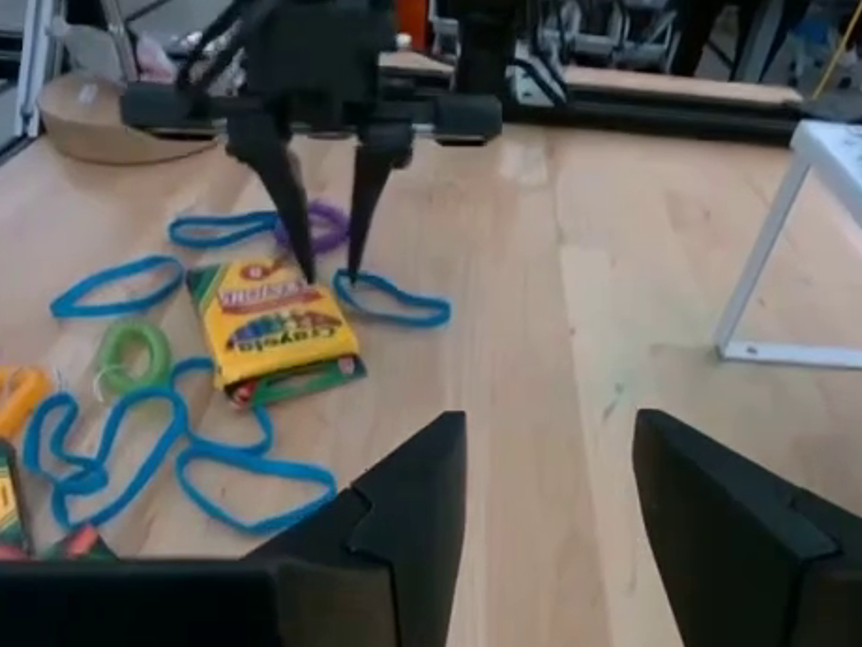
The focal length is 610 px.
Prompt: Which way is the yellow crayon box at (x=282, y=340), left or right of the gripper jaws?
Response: Confirmed: left.

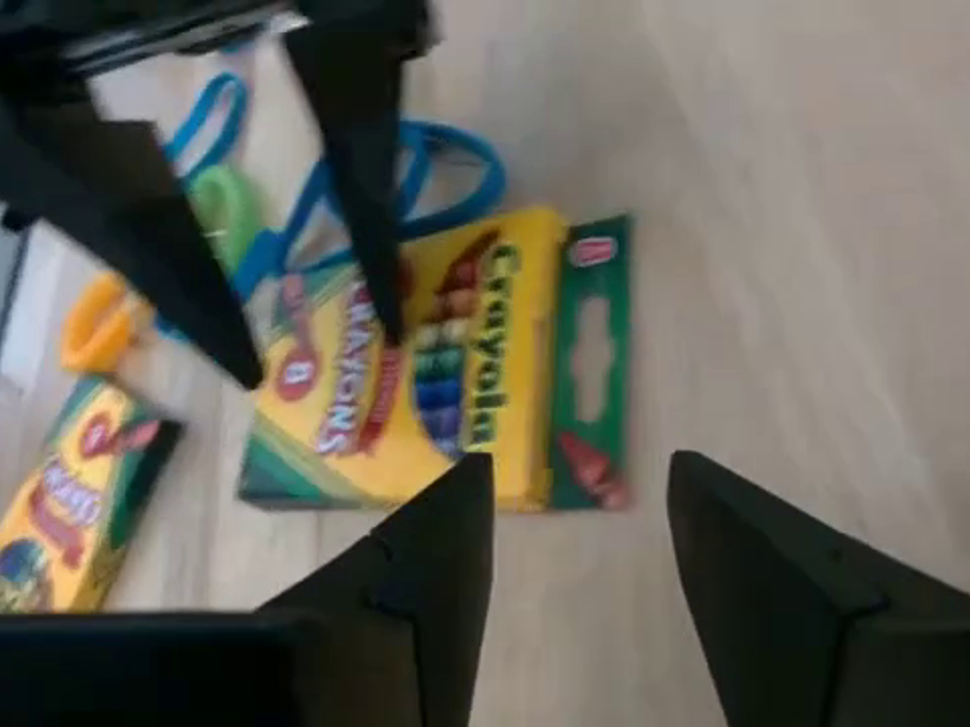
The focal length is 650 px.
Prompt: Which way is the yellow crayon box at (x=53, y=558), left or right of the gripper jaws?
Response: Confirmed: left.

